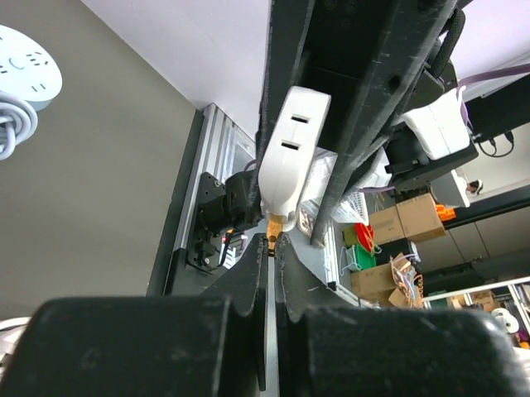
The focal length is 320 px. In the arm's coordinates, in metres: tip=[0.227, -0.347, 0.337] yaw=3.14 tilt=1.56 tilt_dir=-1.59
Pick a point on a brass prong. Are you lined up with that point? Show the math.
Brass prong: at (272, 225)
Going straight down, the gripper lands at: (11, 350)
Gap right in the image ~ -0.015 m (measured parallel to the ground, though from here the point appears right of the landing spot)
Gap up in the image ~ -0.004 m
Image right, in the arm's axes = (cos(yaw), sin(yaw)) = (cos(3.14), sin(3.14)) = (-1.000, 0.002)
Image up, in the arm's axes = (-sin(yaw), cos(yaw)) = (-0.002, -1.000)
Move = gap right * image right + gap up * image up = -0.015 * (-1.000, 0.002) + (-0.004) * (-0.002, -1.000) = (0.015, 0.004) m
Goal = tip + move = (0.227, -0.347) + (0.015, 0.004) = (0.242, -0.343) m
Length of the move = sqrt(0.015**2 + 0.004**2) = 0.016 m
Lined up (within 0.02 m)? 0.016 < 0.02, so yes
